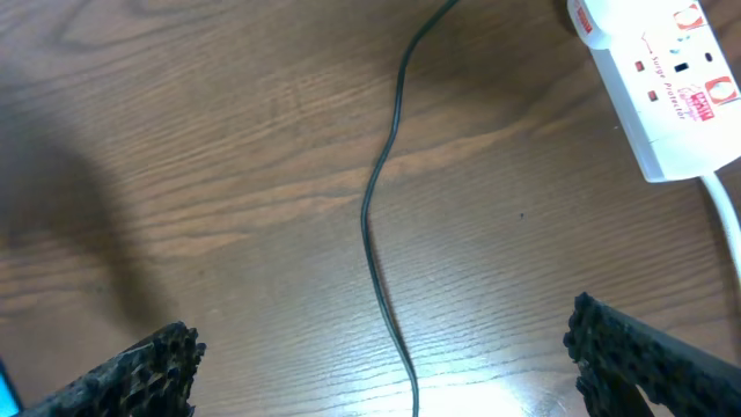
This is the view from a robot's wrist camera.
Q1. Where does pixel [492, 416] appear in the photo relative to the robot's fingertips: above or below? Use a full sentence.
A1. In the photo, pixel [492, 416] is below the robot's fingertips.

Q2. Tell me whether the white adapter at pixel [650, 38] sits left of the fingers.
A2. nope

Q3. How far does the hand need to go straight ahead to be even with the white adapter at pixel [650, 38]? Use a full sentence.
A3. Along where the gripper points, the separation between its tips and the white adapter at pixel [650, 38] is 20.3 cm.

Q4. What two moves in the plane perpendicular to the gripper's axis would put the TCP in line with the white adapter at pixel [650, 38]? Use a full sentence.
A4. Aligning the claw with the white adapter at pixel [650, 38] in the gripper's own frame takes 18.8 cm right and 7.0 cm up.

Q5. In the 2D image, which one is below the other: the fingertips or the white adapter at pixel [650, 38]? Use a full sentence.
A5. In the 2D image, the fingertips are below the white adapter at pixel [650, 38].

